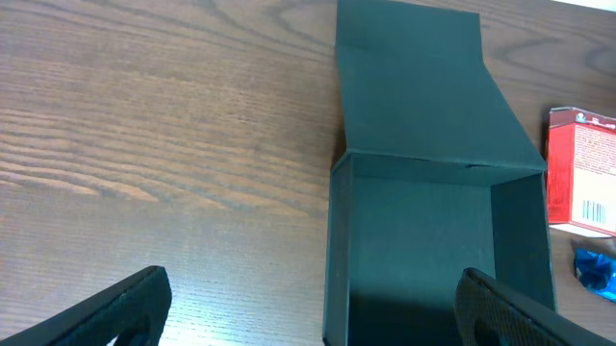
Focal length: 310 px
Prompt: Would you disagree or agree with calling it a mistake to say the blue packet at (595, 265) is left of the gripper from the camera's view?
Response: agree

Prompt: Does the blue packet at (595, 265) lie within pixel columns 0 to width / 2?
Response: no

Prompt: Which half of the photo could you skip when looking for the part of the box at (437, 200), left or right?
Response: left

